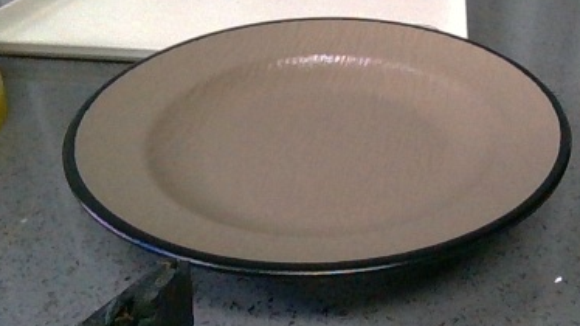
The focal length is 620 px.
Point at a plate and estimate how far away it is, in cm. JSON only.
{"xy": [309, 146], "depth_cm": 31.0}
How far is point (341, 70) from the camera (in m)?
0.363
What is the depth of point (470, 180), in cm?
26.7
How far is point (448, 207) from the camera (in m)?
0.238
